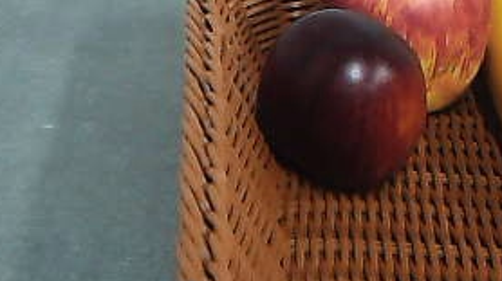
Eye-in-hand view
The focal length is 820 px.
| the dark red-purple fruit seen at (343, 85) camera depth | 11.5 in |
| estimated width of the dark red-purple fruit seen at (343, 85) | 2.4 in |
